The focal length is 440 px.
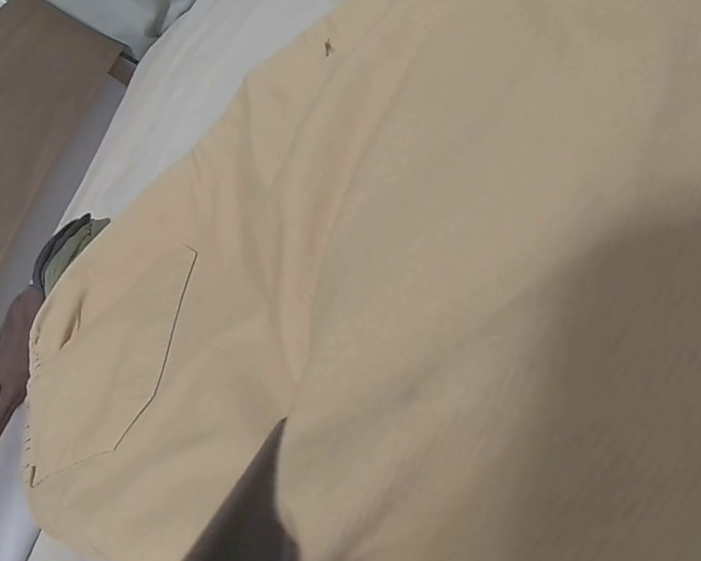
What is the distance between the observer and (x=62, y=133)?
3.182 ft

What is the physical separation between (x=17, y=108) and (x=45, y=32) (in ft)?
0.942

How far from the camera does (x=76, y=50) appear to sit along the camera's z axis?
1036 mm

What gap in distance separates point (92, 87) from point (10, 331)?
886 mm

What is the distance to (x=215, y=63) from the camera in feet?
1.476

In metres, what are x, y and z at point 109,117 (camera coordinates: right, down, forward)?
(-0.697, -0.447, 1.101)

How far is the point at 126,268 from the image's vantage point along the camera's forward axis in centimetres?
27.2

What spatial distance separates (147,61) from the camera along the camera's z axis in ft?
3.340

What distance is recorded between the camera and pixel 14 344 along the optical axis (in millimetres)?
465

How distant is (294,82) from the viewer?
0.207 m

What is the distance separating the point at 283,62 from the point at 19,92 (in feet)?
3.715

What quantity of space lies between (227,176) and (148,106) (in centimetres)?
58.3

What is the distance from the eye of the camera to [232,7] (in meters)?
0.543

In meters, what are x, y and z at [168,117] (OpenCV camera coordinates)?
(-0.232, -0.200, 0.503)

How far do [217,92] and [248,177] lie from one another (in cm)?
22.5

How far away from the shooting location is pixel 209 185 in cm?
23.6

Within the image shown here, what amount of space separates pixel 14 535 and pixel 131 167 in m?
0.457

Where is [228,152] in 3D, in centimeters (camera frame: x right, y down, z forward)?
(-6.7, -6.8, 22.8)
